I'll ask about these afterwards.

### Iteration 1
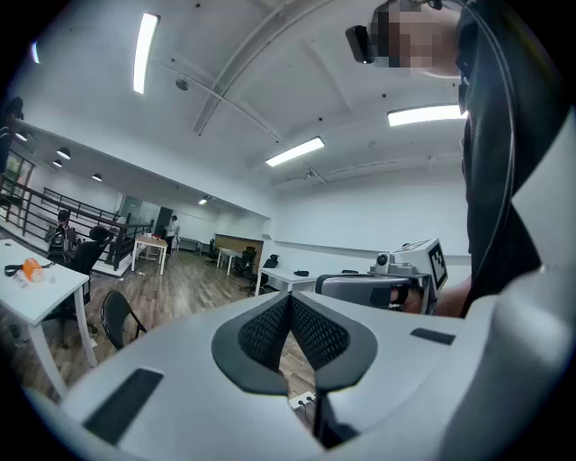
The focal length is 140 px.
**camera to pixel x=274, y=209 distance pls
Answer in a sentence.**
The estimated depth of pixel x=274, y=209 from the camera is 14.2 ft.


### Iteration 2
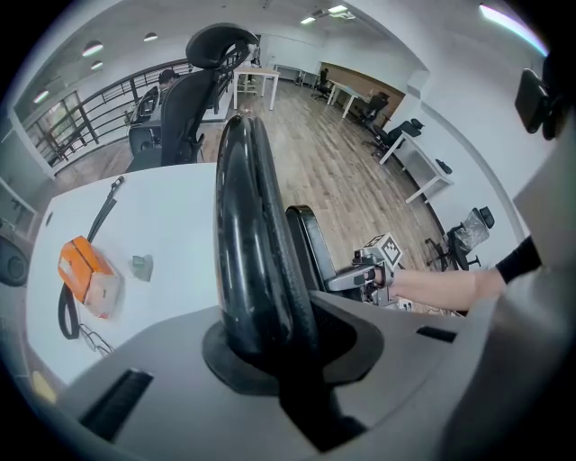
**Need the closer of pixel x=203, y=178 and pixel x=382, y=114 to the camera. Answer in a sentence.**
Between pixel x=203, y=178 and pixel x=382, y=114, the lens is nearest to pixel x=203, y=178.

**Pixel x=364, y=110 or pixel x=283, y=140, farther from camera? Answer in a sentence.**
Between pixel x=364, y=110 and pixel x=283, y=140, the one lying at greater depth is pixel x=364, y=110.

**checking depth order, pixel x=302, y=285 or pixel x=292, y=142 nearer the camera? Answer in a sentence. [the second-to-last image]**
Weighing pixel x=302, y=285 against pixel x=292, y=142 for camera distance, the nearer is pixel x=292, y=142.

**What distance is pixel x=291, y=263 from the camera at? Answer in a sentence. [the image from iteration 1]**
The range from the camera to pixel x=291, y=263 is 11.8 ft.

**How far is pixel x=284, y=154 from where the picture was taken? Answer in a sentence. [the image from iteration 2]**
Pixel x=284, y=154 appears at a camera distance of 5.3 ft.

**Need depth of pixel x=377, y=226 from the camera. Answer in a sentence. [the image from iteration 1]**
The z-distance from the camera to pixel x=377, y=226 is 7.7 ft.

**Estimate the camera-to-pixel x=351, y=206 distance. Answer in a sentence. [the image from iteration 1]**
Relative to the camera, pixel x=351, y=206 sits at a depth of 9.2 ft.

